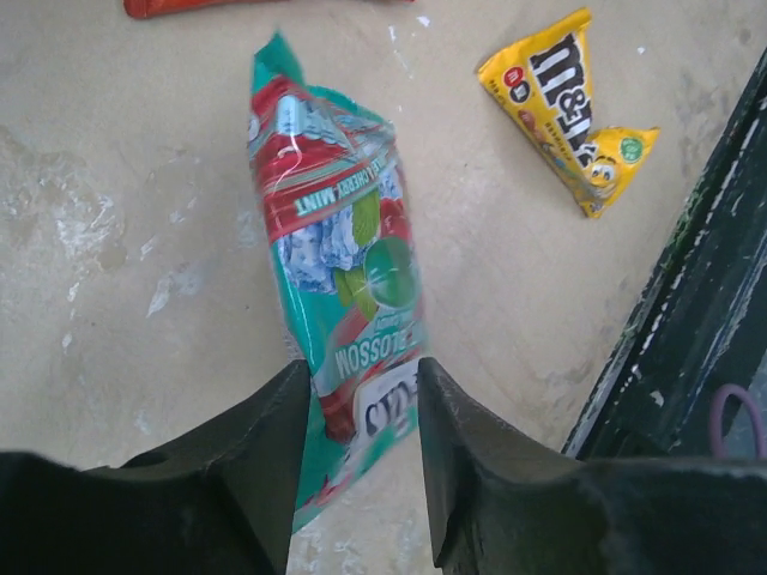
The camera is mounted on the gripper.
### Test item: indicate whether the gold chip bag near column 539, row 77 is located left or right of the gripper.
right

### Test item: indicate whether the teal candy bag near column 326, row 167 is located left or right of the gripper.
left

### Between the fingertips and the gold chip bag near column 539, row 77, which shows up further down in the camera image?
the fingertips

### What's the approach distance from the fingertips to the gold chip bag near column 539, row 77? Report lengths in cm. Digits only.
18.2

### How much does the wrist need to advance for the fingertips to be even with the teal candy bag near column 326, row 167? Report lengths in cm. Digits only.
5.4

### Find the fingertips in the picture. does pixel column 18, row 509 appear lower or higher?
lower

